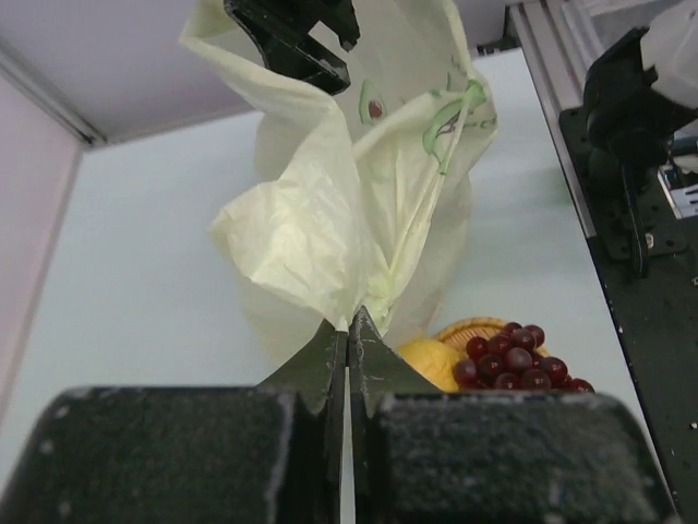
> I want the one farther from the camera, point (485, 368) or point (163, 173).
Point (163, 173).
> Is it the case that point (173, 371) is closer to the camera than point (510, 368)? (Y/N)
N.
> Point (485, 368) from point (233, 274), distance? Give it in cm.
Approximately 32.9 cm.
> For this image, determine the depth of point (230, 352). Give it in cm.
Approximately 48.2 cm.
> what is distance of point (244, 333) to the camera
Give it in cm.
Approximately 48.8 cm.
